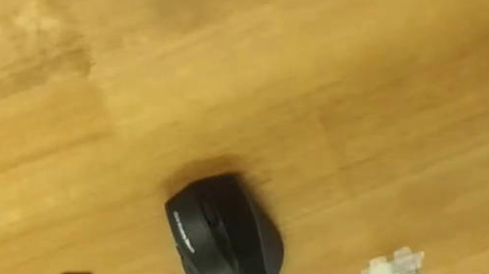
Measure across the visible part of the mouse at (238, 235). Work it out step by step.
True size: about 6.9 cm
Opposite edges: (179, 255), (275, 224)
Size in pixels = sqrt((275 - 179)^2 + (255 - 224)^2) = 101 px
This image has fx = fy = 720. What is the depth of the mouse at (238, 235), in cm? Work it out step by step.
Depth = focal length * true size / size in pixels = 720 * 6.9 / 101 = 49.2 cm
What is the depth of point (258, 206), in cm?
49.6
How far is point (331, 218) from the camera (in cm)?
51.7
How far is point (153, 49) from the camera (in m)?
0.463
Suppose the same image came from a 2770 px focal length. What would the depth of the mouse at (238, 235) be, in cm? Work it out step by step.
Depth = focal length * true size / size in pixels = 2770 * 6.9 / 101 = 189.2 cm
